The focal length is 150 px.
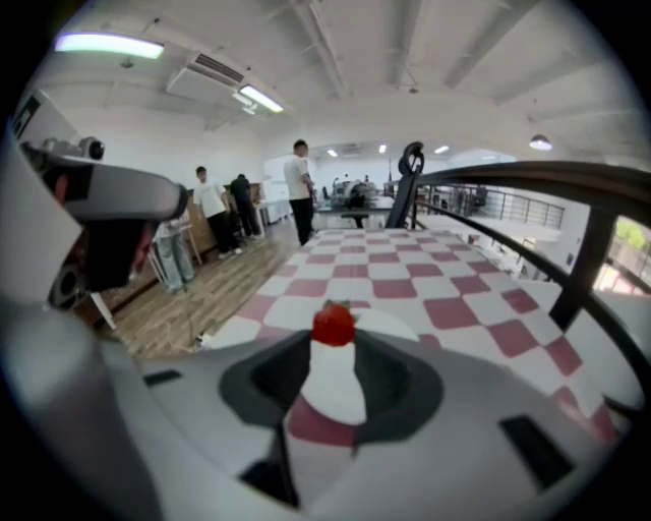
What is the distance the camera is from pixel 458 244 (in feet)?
1.389

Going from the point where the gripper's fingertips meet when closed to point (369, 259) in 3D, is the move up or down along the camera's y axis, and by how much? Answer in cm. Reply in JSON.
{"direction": "up", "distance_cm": 4.3}

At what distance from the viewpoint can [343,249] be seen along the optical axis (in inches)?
18.98

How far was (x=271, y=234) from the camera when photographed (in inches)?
156.12

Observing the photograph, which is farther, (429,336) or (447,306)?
(447,306)

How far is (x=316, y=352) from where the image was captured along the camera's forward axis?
0.172m

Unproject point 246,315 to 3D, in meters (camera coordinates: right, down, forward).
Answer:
(-0.145, 0.105, 0.241)

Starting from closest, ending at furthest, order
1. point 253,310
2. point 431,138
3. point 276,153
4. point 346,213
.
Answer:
point 253,310 → point 346,213 → point 431,138 → point 276,153

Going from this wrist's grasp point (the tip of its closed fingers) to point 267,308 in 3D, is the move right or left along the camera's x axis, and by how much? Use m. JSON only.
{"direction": "left", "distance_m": 0.105}

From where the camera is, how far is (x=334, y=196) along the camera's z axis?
4.884 feet

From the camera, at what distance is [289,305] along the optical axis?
10.36 inches

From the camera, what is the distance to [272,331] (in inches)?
8.30

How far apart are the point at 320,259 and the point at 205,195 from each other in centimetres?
285.9

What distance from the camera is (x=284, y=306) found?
0.261m

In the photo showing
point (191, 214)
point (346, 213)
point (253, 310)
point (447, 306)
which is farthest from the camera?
point (191, 214)

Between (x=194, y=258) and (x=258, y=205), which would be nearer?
(x=194, y=258)

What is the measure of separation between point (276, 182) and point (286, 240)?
117.70 inches

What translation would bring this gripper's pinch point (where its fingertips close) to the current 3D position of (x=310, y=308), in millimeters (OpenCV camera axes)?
(-24, 37, 146)

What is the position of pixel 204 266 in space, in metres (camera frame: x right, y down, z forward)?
(-2.283, 0.179, 2.366)

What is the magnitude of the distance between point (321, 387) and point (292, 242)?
3146mm

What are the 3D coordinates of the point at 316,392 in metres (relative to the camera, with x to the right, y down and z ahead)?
(-0.013, 0.142, 0.129)

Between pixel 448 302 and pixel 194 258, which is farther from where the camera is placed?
pixel 194 258

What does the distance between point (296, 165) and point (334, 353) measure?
2.235 meters

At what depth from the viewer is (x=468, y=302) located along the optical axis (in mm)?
207

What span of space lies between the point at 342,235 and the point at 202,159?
3898mm

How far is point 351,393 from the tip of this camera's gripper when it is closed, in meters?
0.094

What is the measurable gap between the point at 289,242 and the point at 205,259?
179.2cm
